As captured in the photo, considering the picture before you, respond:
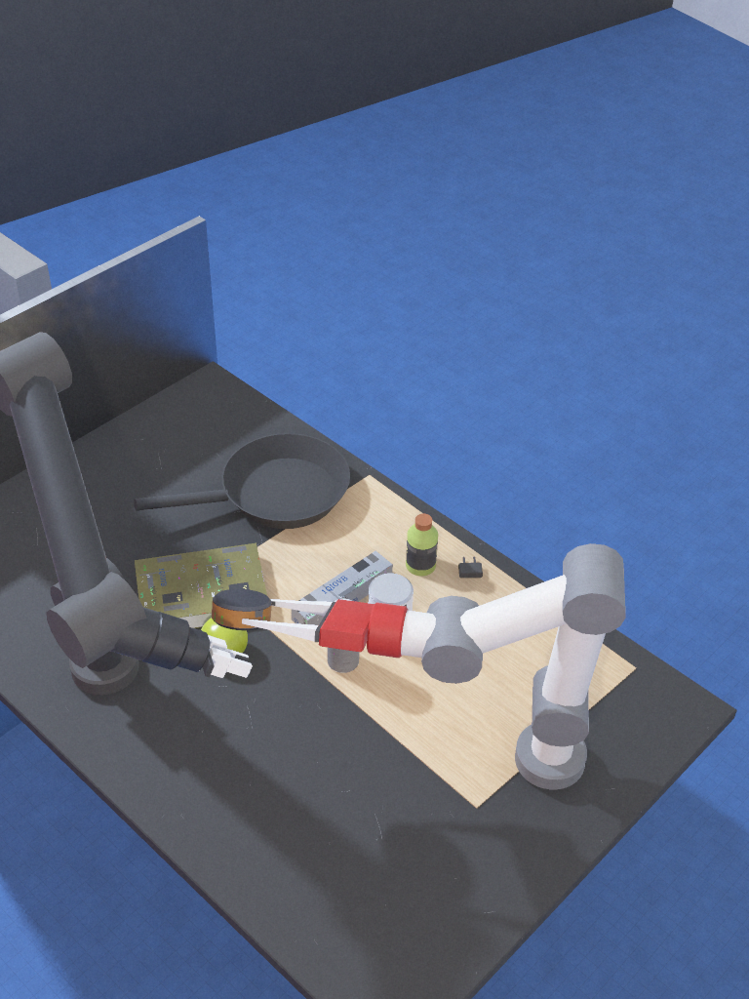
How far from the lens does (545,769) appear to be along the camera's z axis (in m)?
1.987

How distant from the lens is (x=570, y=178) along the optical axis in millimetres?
4612

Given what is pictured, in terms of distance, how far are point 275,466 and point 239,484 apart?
0.083 m

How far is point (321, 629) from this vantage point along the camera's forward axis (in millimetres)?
1785

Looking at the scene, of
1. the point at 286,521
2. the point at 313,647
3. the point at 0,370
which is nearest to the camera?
the point at 0,370

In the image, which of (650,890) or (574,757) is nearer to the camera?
(574,757)

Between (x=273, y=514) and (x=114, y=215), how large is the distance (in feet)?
7.568

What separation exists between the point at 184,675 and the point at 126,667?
98 millimetres

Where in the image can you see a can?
(240,608)

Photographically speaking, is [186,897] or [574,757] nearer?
[574,757]

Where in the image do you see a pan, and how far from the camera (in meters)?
(274, 482), 2.477 meters

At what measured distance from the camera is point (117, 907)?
8.447ft

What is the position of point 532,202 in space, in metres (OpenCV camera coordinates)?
(0.548, -1.026, 4.490)

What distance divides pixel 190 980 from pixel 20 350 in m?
1.336

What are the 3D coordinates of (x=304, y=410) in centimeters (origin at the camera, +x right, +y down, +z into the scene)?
(-19.7, -25.2, 367.4)

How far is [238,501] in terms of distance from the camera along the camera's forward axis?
243.2 centimetres

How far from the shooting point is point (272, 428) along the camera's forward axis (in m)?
2.598

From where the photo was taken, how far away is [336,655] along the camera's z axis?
2121 millimetres

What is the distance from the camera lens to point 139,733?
206.6cm
